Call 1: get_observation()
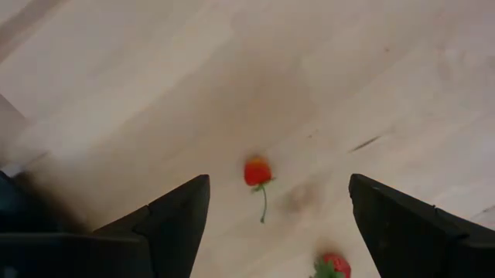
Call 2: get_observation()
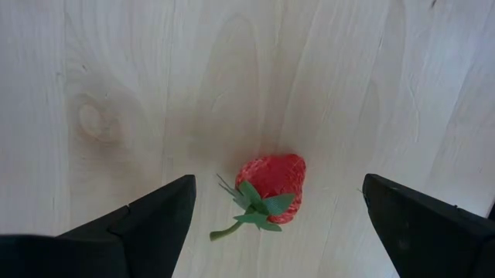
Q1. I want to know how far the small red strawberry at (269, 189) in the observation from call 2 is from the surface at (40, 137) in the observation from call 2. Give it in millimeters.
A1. Best guess: 108 mm.

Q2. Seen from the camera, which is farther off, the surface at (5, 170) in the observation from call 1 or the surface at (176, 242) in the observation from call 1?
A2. The surface at (5, 170) in the observation from call 1, it's more distant.

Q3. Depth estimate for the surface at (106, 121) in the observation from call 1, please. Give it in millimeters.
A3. Roughly 207 mm.

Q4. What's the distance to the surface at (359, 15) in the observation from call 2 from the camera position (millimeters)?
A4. Close to 112 mm.

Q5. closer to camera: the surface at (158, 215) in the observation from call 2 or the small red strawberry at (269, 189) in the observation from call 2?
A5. That's the surface at (158, 215) in the observation from call 2.

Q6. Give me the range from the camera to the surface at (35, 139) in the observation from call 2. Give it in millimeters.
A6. Looks like 115 mm.

